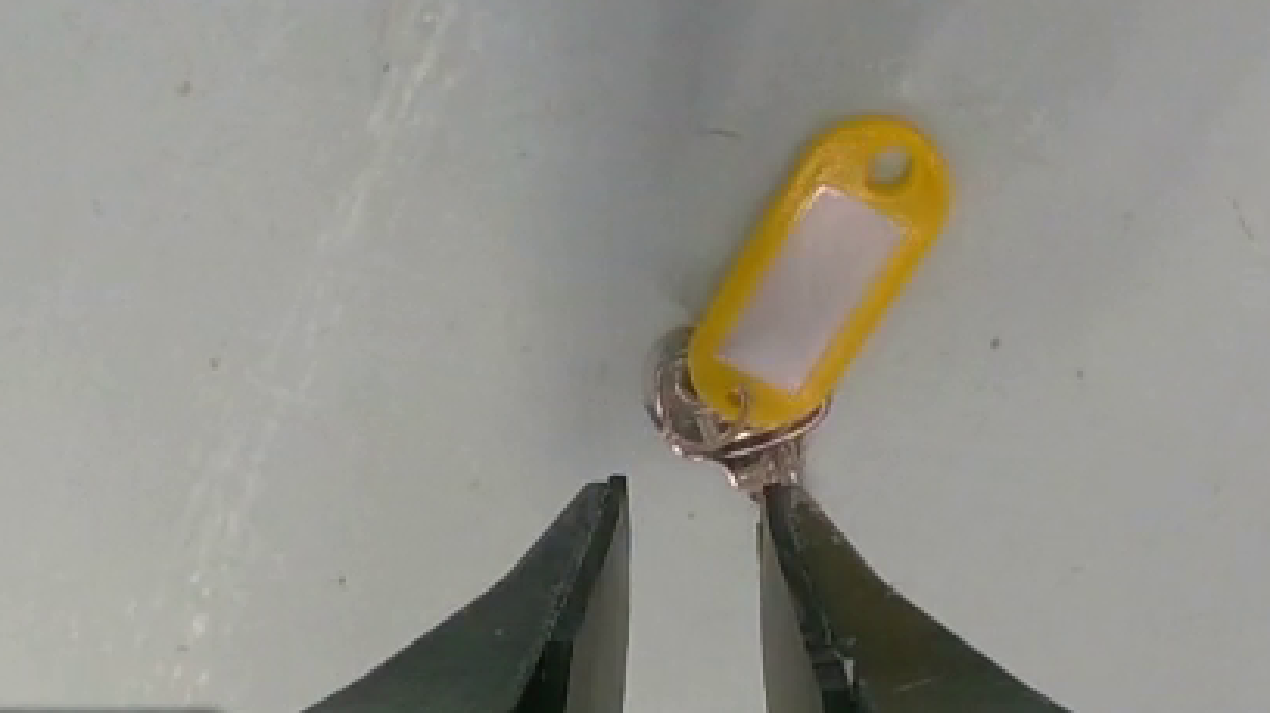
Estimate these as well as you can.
Please, the length of the yellow plastic tag?
[A] 1.2 centimetres [B] 2.4 centimetres [C] 4.9 centimetres
=> C
Ignore everything else; how wide is the yellow plastic tag?
[A] 0.5 centimetres [B] 1.0 centimetres [C] 2.2 centimetres [D] 0.2 centimetres
=> C
Give me the depth of the yellow plastic tag.
[A] 51.3 centimetres [B] 89.7 centimetres [C] 29.4 centimetres [D] 16.8 centimetres
=> D
